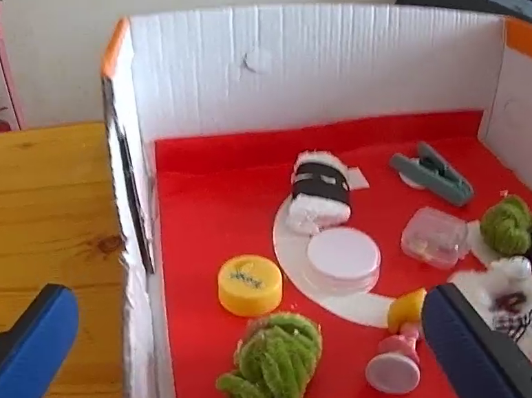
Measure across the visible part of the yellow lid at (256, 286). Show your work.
Actual size ≈ 2.8 cm
Opposite edges: (218, 286), (281, 286)
Size in the image = 281 − 218 = 63 px
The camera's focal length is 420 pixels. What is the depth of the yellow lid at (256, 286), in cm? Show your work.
Distance = focal length × actual size / size in the image = 420 × 2.8 / 63 = 18.7 cm
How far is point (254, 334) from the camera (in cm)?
14.4
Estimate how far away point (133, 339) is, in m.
0.125
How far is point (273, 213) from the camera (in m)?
0.247
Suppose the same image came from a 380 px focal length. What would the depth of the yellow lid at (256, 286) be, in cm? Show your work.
Distance = focal length × actual size / size in the image = 380 × 2.8 / 63 = 16.9 cm
